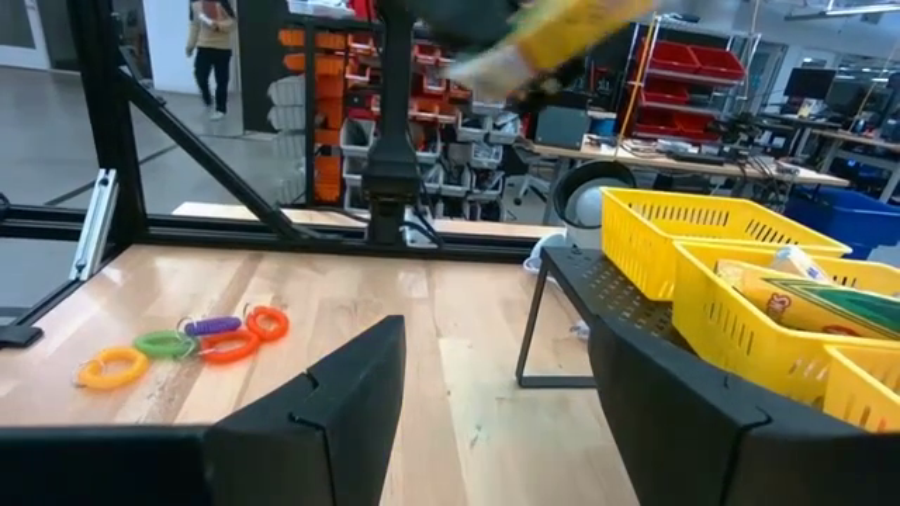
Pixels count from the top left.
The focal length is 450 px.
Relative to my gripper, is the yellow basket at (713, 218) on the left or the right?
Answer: Right
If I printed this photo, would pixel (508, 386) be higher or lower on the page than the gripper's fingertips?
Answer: Lower
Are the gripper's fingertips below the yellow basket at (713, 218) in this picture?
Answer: Yes
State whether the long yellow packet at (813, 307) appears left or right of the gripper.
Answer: Right
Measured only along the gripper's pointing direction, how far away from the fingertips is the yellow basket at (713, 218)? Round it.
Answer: Around 12 in
